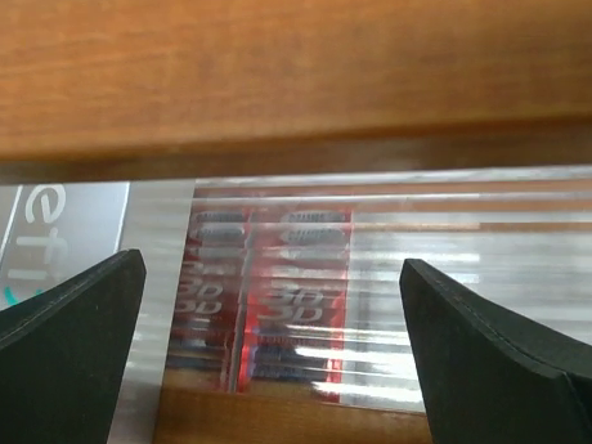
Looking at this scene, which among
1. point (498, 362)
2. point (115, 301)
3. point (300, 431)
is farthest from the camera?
point (300, 431)

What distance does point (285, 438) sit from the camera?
0.509 ft

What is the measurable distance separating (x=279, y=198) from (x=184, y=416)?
0.15 m

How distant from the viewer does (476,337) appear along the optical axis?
0.09m

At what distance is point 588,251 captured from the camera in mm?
288

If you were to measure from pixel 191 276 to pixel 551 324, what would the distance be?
20.5 centimetres

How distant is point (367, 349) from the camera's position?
27.1cm

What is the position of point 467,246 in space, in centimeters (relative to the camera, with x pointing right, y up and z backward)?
(10.4, -1.5, -30.8)

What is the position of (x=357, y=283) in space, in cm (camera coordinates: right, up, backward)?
(3.3, -3.3, -27.6)

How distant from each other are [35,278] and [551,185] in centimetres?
26.7

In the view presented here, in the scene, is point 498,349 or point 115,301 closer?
point 498,349

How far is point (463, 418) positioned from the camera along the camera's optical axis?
9.8cm

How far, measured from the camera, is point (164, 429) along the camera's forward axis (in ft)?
0.55

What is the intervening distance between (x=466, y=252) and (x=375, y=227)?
0.06 meters

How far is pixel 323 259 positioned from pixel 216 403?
0.399ft

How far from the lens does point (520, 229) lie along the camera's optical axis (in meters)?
0.30

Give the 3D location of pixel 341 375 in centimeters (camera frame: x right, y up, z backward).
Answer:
(2.3, -7.6, -25.3)

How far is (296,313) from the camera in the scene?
10.48 inches

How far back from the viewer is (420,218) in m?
0.31

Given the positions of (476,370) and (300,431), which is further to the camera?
(300,431)

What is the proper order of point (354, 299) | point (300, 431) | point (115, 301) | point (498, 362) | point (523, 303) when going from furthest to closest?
1. point (523, 303)
2. point (354, 299)
3. point (300, 431)
4. point (115, 301)
5. point (498, 362)

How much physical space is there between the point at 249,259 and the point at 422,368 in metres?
0.17

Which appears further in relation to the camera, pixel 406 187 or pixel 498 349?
pixel 406 187
